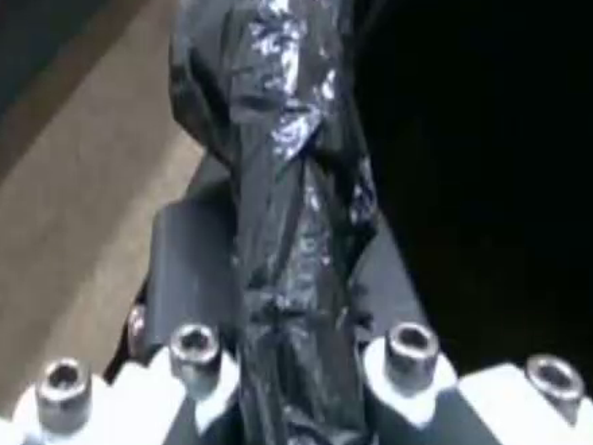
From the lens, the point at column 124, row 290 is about 68.4 centimetres away.
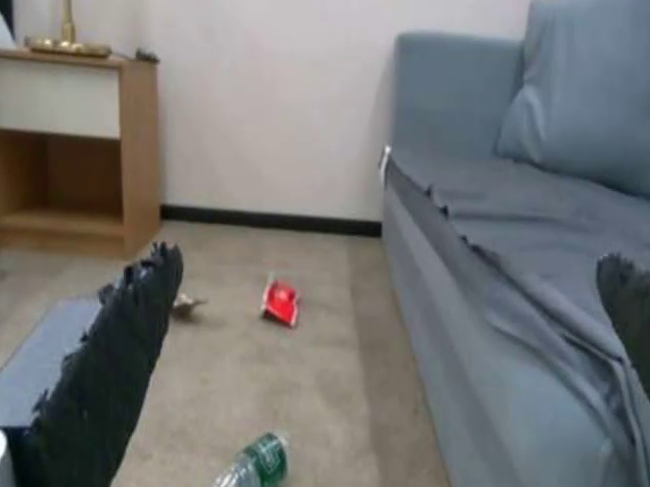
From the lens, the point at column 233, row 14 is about 179.7 centimetres away.
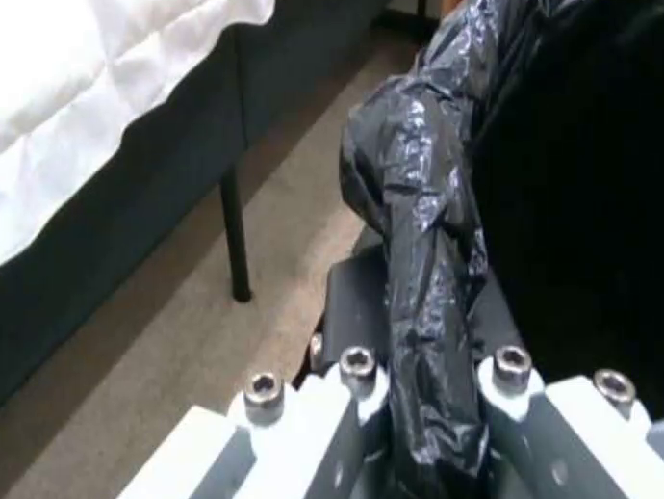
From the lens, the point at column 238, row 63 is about 53.7 centimetres away.
